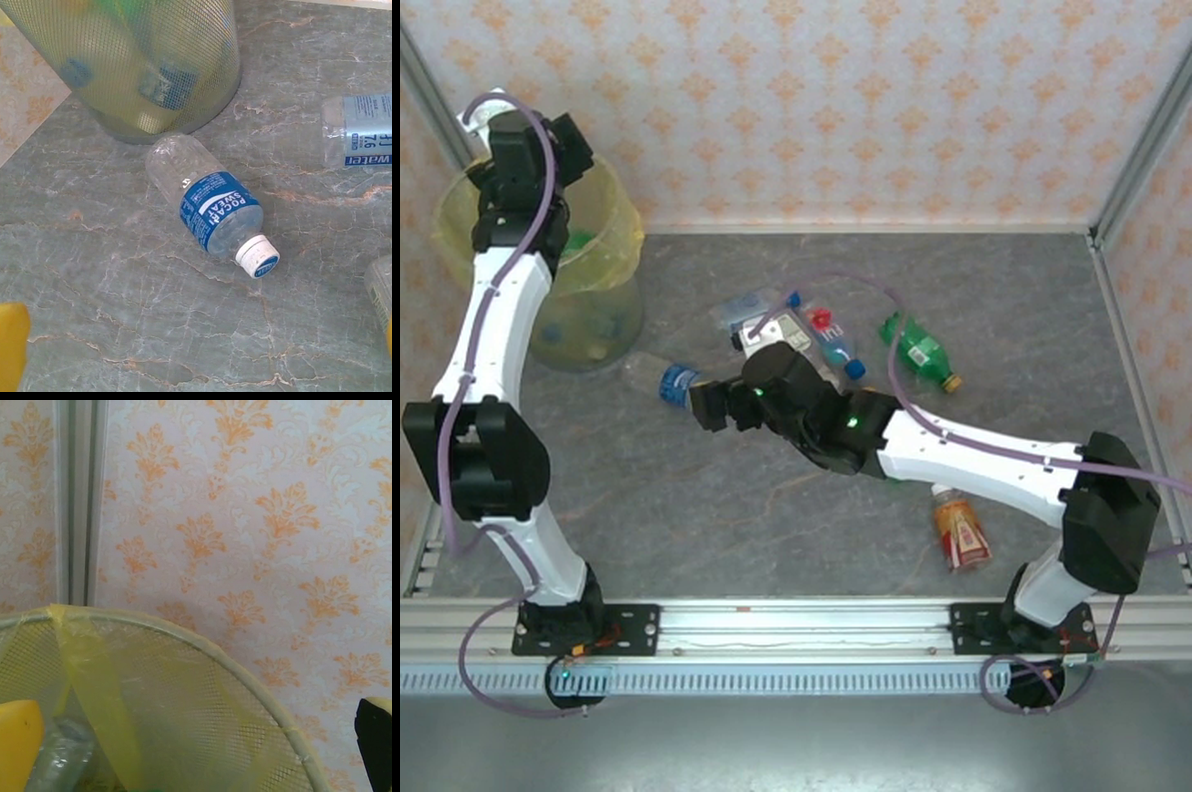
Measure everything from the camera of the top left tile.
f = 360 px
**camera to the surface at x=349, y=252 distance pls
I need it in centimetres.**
30.5

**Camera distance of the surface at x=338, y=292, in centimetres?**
29.1

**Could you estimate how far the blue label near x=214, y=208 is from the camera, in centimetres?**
29.2

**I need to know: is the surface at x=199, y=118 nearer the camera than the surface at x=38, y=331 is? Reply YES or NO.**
NO

